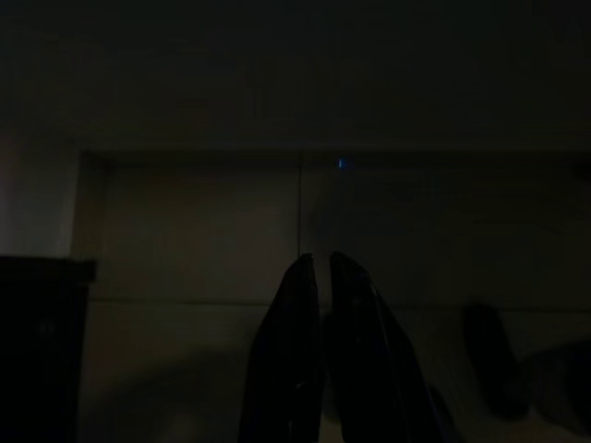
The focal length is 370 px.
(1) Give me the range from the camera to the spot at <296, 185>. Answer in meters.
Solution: Around 0.756 m
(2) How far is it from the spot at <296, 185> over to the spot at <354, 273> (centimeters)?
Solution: Around 67.2 cm
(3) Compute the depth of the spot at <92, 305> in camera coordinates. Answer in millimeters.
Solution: Around 728 mm
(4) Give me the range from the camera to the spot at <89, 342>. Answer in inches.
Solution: Around 28.4 in
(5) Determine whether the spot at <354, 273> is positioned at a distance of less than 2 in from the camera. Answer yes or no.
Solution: No
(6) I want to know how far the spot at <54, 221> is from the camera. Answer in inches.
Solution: Around 24.3 in
